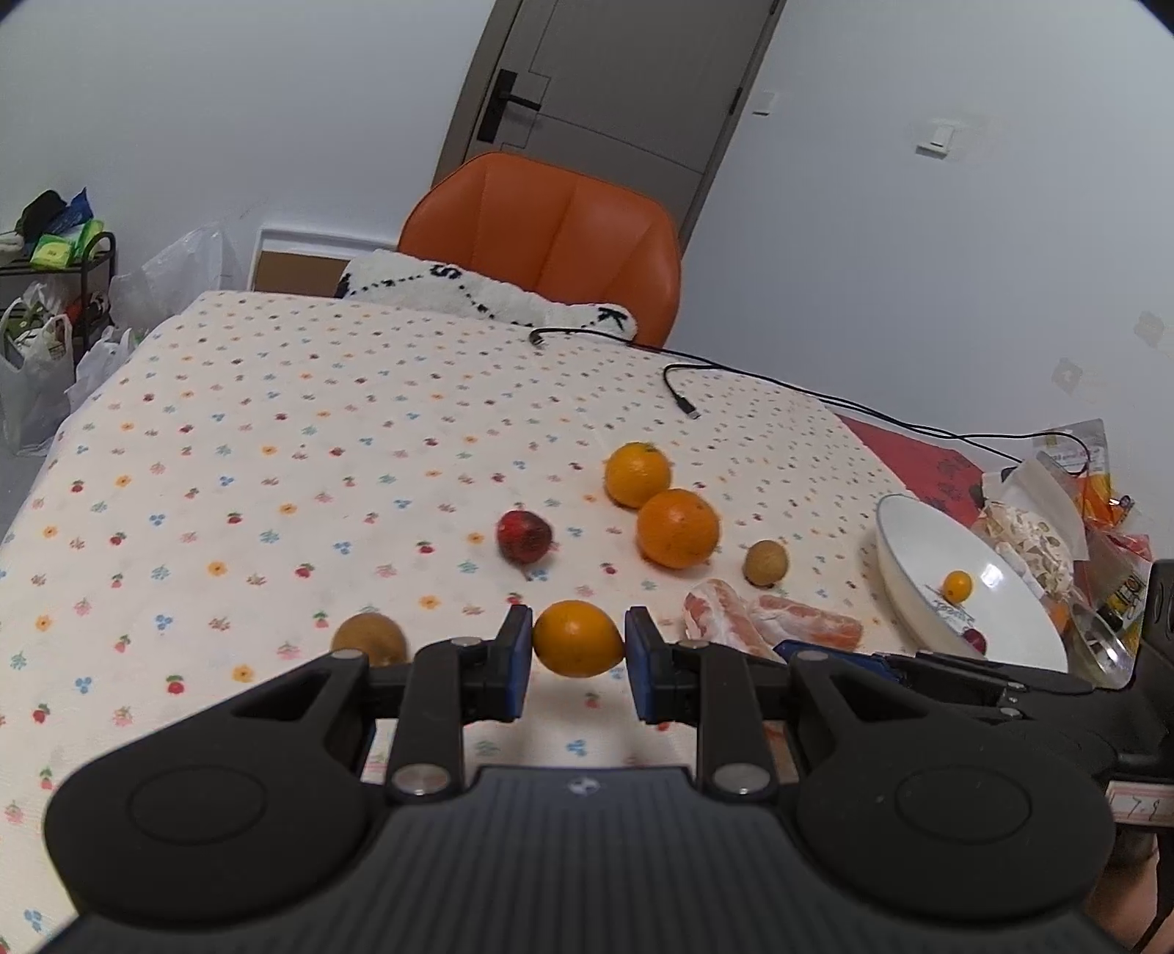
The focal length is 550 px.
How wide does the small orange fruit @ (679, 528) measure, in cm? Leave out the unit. 4.1
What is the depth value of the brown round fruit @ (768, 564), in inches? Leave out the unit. 11.4
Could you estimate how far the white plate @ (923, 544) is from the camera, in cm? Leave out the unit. 39.0
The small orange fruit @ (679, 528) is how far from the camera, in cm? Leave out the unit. 26.8
